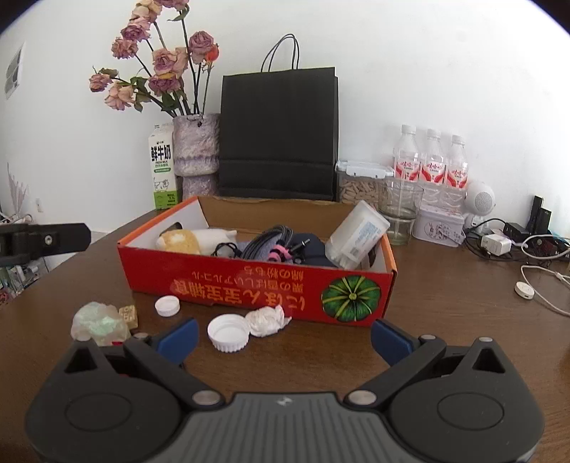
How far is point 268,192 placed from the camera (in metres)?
0.569

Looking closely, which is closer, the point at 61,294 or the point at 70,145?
the point at 61,294

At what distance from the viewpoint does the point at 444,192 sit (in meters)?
0.516

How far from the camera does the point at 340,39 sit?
1.636ft

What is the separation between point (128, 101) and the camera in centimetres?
48.0

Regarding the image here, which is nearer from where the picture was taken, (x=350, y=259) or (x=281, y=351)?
(x=281, y=351)

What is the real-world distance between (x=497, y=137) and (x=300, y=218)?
541 millimetres

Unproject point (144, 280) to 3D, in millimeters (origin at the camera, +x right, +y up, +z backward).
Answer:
(-180, -59, -300)

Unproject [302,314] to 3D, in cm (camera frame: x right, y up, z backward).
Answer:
(1.9, -8.6, -26.9)

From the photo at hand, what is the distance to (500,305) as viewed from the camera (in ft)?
0.910

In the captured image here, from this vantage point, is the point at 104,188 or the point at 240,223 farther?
the point at 104,188

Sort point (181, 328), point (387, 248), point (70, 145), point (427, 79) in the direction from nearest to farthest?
point (181, 328)
point (387, 248)
point (427, 79)
point (70, 145)

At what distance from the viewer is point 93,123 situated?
0.764m

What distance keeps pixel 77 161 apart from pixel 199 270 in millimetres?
1045

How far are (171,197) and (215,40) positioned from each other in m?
0.455

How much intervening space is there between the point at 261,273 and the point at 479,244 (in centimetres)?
49.1

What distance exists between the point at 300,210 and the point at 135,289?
297 millimetres

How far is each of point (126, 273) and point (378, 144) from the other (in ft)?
1.863

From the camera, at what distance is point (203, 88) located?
2.011 ft

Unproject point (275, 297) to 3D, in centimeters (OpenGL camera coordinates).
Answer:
(-1.0, -6.8, -26.7)

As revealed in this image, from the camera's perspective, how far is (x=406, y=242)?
0.466 metres

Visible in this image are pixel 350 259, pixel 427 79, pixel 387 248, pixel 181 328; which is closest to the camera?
pixel 181 328

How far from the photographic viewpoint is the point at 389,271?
9.46 inches
